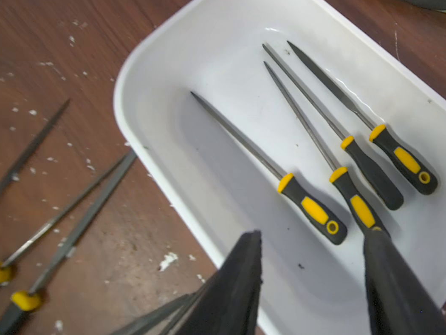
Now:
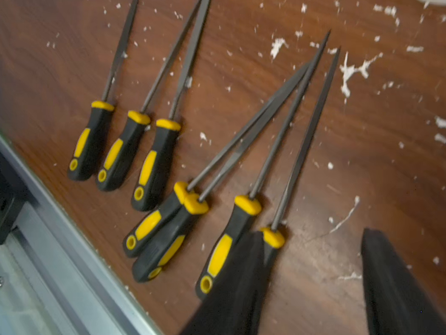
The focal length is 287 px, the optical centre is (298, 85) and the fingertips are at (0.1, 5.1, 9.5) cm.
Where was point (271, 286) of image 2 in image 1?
out of view
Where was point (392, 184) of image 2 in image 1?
out of view
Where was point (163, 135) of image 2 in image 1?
[13, 316]
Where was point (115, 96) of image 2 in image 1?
out of view
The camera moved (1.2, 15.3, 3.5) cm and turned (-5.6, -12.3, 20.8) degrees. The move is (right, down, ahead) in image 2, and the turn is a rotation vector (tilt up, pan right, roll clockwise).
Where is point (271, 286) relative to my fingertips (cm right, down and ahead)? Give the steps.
In image 1: out of view, so can't triangulate
Estimated depth ≈ 17.6 cm
Right of the camera ≈ -1.7 cm
Down from the camera ≈ 11.5 cm
Offset = (right, down, depth) - fingertips = (-1.7, 11.5, 17.6) - (0.1, 5.1, 9.5) = (-1.8, 6.4, 8.1) cm
Between the fingers? no
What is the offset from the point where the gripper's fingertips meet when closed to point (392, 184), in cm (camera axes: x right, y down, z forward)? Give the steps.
In image 1: out of view, so can't triangulate
Estimated depth ≈ 16.4 cm
Right of the camera ≈ 5.4 cm
Down from the camera ≈ 5.3 cm
Offset = (right, down, depth) - fingertips = (5.4, 5.3, 16.4) - (0.1, 5.1, 9.5) = (5.3, 0.2, 6.9) cm
Between the fingers? no
